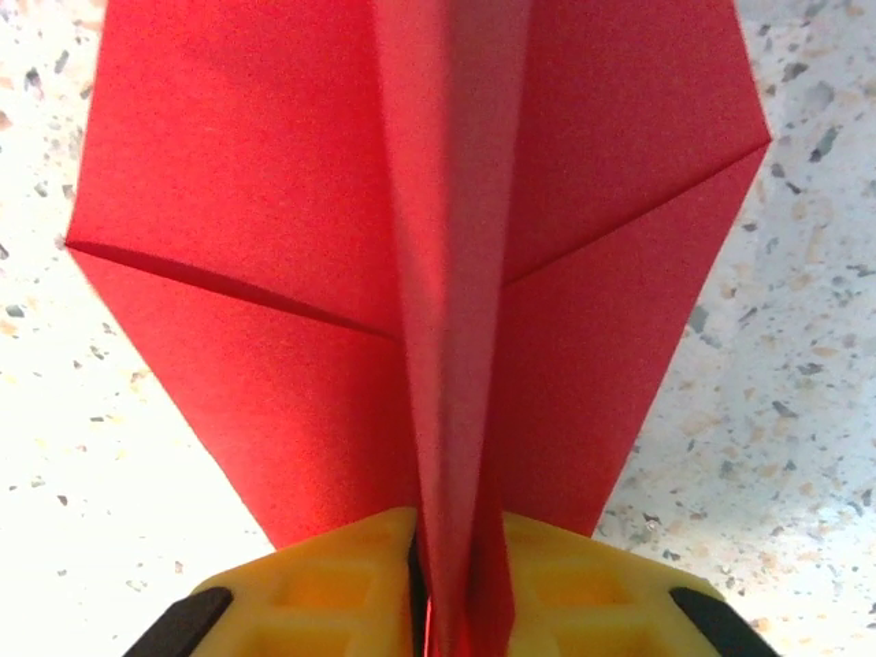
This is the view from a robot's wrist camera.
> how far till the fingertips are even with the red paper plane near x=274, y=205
~0.9 centimetres
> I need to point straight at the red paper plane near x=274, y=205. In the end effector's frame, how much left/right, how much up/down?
left by 2.5 centimetres and up by 5.5 centimetres
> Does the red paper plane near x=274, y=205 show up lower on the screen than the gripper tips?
nope
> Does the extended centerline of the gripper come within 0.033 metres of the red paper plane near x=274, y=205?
nope
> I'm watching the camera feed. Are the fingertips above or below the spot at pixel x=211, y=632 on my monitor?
above
